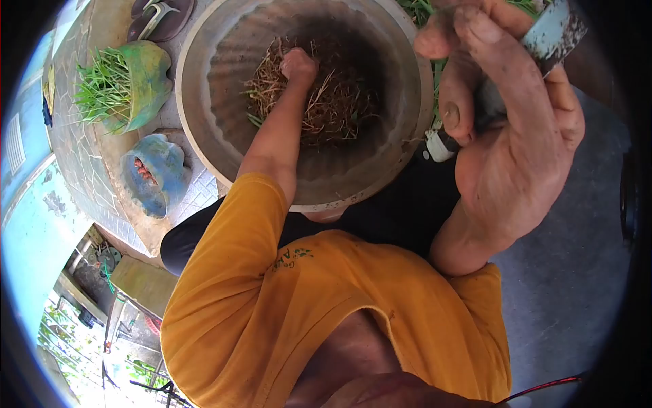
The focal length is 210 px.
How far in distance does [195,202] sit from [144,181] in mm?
214

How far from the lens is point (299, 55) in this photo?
35.5 centimetres

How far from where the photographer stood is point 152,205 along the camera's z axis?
1.776 ft

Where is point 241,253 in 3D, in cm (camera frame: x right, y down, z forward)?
(-6.8, 4.7, 17.2)

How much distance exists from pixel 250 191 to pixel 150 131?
0.564 meters

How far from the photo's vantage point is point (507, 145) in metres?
0.116

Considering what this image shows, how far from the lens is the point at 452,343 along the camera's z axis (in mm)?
129

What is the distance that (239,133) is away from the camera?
414 mm

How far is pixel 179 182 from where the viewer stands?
47.5 centimetres

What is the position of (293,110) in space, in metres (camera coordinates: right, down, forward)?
(-0.040, -0.146, 0.315)

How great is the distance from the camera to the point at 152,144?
41.3 centimetres

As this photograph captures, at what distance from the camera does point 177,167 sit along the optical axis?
0.463 meters

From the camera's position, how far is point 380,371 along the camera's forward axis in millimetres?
128

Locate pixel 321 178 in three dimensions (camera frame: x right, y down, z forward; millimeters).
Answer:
(6, -41, 393)
